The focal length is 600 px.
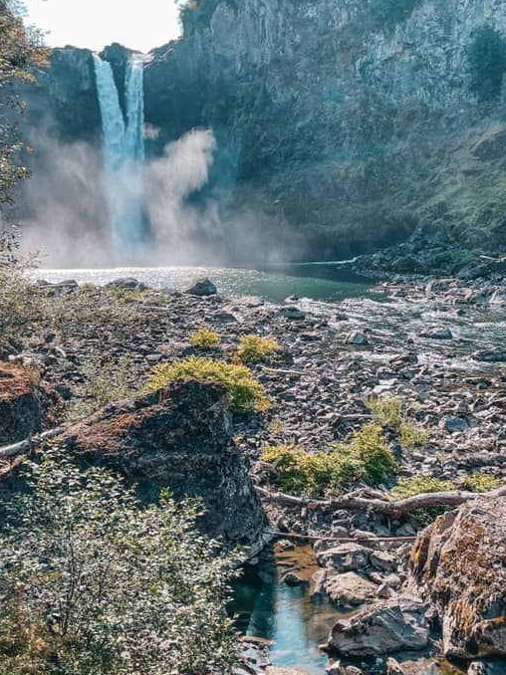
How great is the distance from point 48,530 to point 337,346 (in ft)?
44.9

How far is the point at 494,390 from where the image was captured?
1318 cm

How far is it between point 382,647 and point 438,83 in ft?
171

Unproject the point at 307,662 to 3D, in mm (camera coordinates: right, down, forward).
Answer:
(459, 2697, 5229)

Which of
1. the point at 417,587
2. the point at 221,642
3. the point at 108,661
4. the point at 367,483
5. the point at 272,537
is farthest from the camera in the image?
the point at 367,483

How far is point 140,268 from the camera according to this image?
46.0 meters

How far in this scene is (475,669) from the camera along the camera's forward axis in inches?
186

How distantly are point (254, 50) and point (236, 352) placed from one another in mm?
56227

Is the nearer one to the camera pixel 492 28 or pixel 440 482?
pixel 440 482

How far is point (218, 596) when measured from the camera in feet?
15.5

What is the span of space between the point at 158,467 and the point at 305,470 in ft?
8.39

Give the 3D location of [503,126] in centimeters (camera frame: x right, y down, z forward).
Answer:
(1847, -1553, 4266)

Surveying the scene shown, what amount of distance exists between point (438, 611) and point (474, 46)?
49731 mm

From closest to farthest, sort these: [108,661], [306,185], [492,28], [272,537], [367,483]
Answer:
[108,661], [272,537], [367,483], [492,28], [306,185]

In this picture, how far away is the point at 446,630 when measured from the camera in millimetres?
5146

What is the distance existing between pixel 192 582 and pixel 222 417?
306cm

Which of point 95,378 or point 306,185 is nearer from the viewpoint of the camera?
point 95,378

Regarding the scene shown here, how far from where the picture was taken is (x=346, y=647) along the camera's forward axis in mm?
5247

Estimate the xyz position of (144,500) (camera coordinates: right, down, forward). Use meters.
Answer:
(-1.13, 1.71, 6.57)

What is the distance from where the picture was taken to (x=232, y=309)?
918 inches

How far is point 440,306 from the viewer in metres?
24.9

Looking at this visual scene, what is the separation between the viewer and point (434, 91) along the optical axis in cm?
4929

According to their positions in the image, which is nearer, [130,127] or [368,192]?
[368,192]
